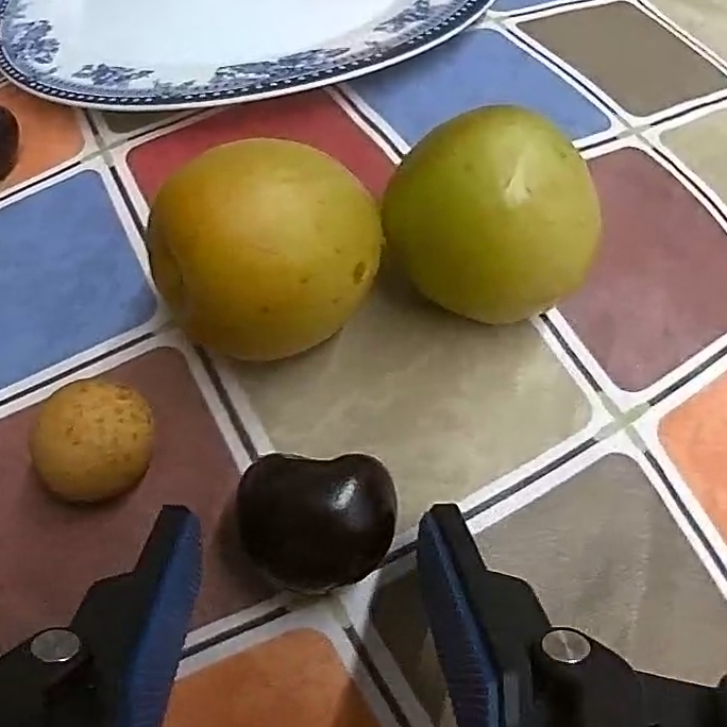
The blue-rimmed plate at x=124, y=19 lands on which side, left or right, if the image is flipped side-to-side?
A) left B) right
B) right
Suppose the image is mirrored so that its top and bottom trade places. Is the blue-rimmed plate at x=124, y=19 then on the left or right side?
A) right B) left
B) left
